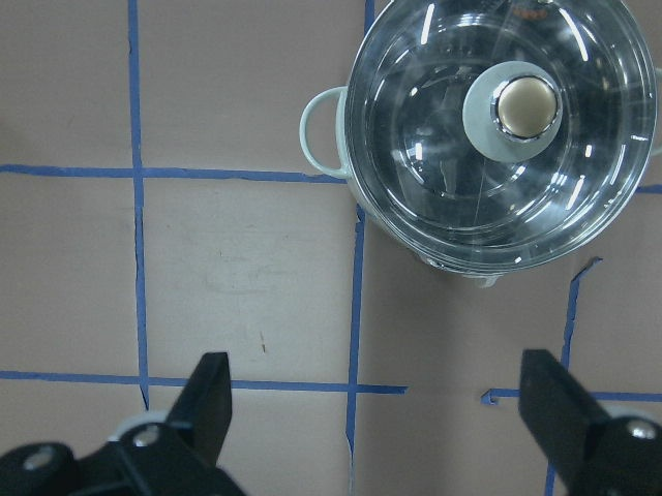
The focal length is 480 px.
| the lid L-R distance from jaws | right 0.09 m |
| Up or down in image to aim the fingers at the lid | up |
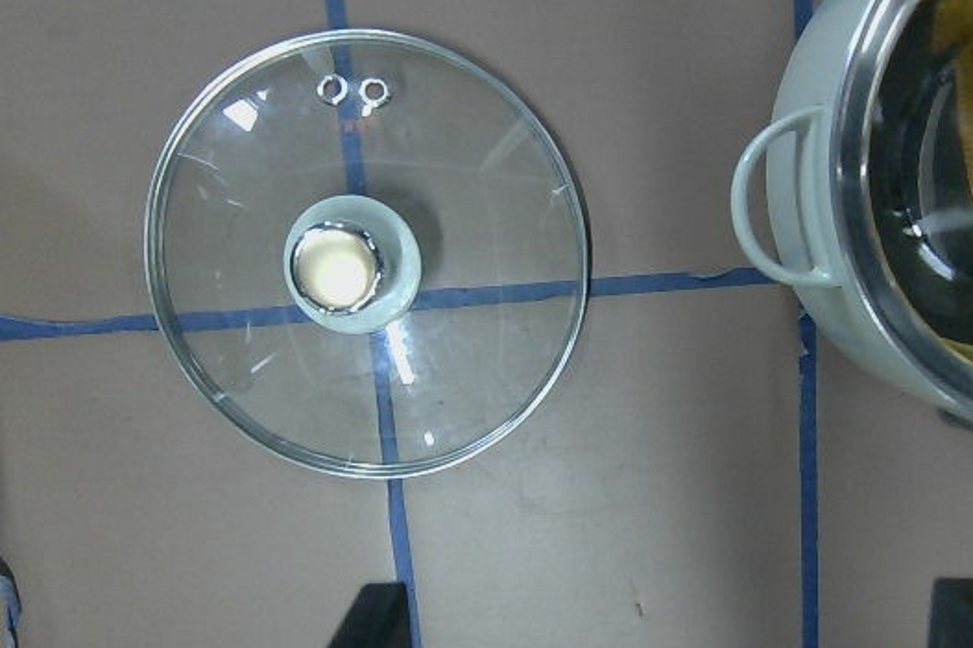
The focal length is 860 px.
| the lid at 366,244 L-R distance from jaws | left 0.13 m |
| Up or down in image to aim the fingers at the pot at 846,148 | up |
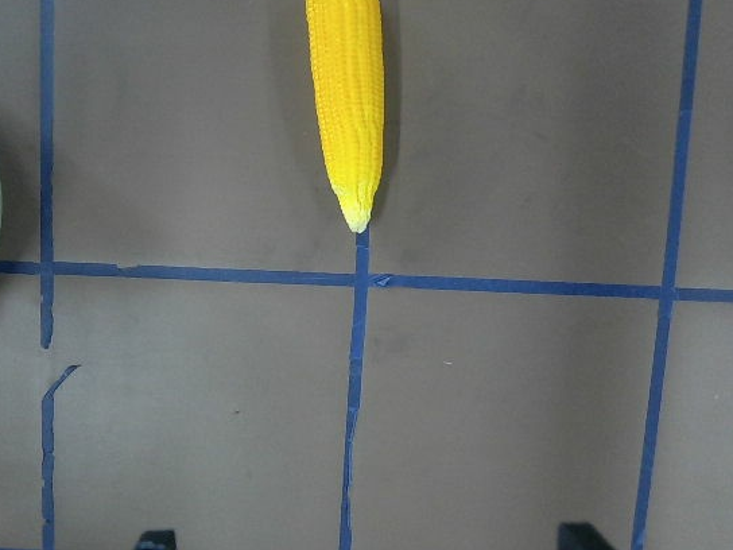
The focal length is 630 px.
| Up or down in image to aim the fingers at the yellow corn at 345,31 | up |
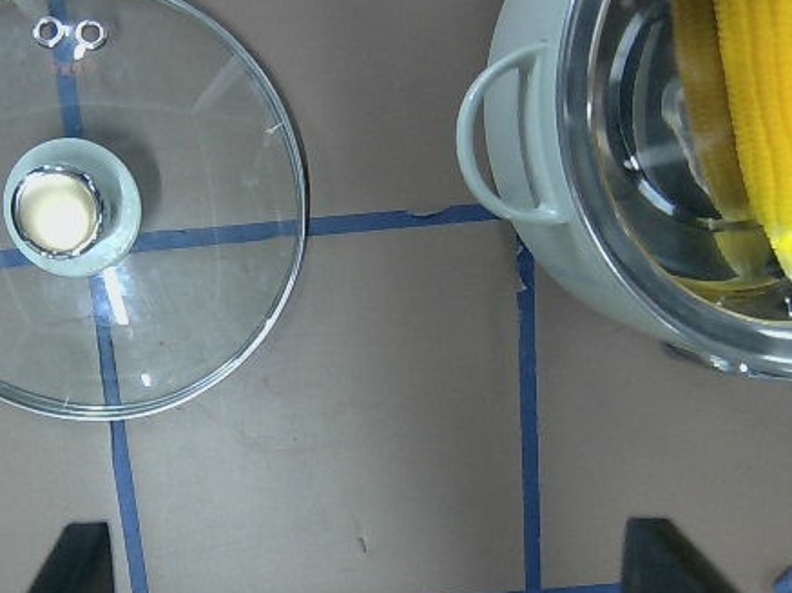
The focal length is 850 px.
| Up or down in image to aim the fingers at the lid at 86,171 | up |
